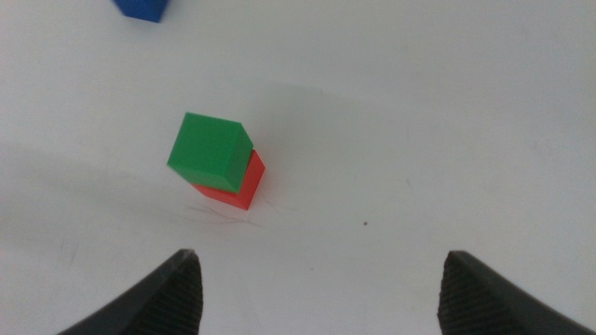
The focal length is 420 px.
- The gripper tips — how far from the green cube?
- Distance from the fingertips to the green cube: 24.9 cm.
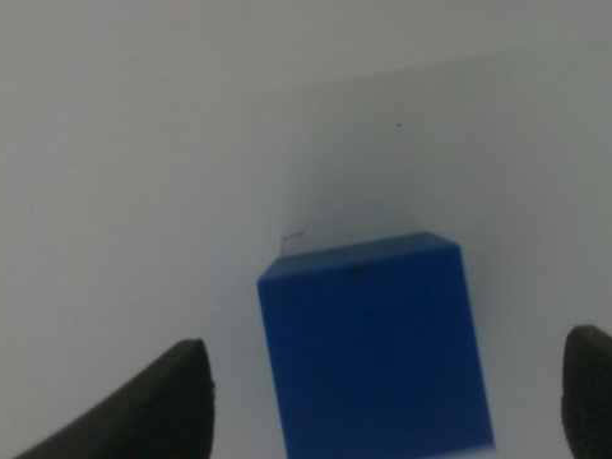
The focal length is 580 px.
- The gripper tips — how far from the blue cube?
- Distance from the fingertips to the blue cube: 2.5 cm.
